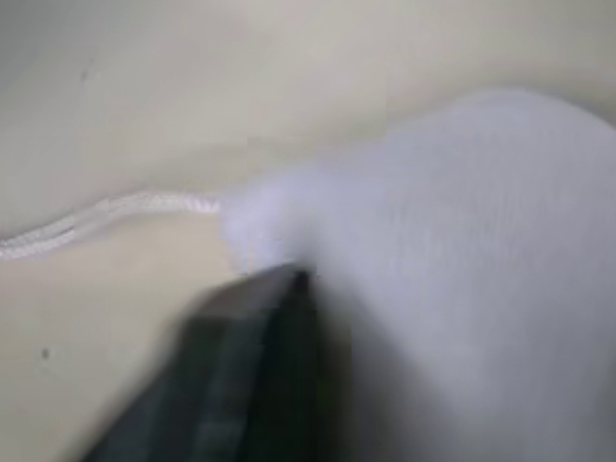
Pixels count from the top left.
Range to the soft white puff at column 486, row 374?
7.9 cm
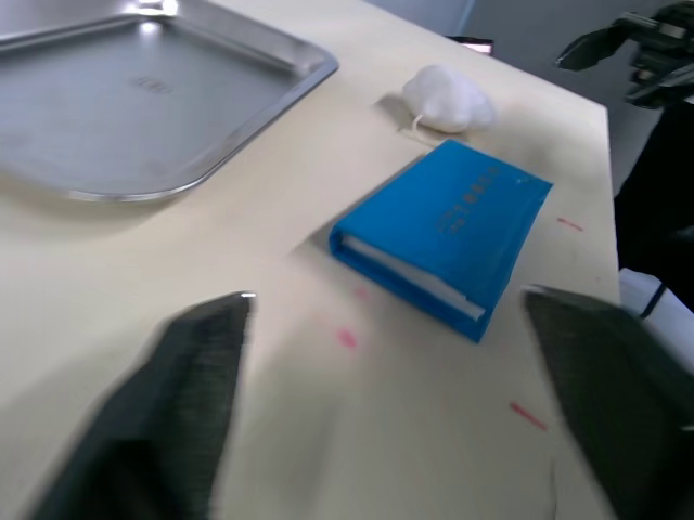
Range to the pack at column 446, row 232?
22.5 cm
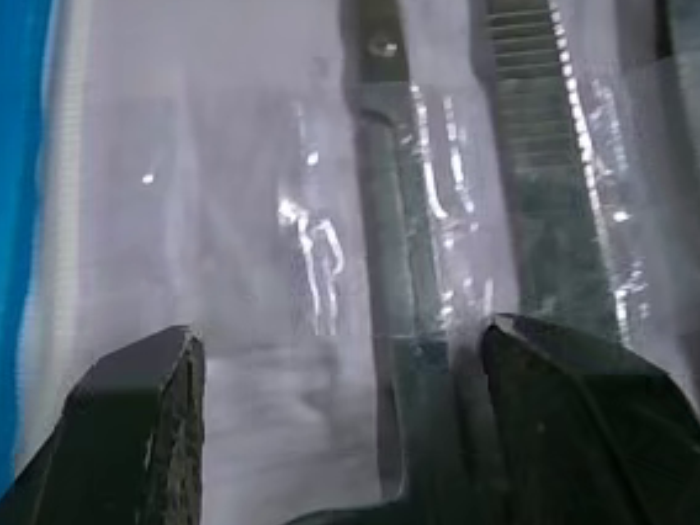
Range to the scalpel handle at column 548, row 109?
12.2 cm
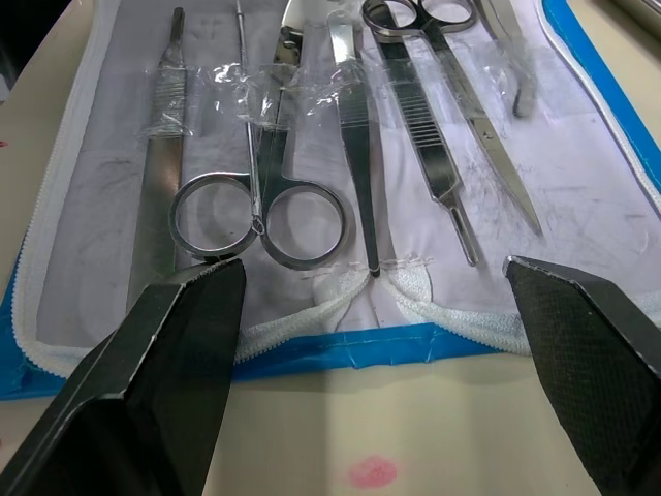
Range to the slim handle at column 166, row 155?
11.9 cm
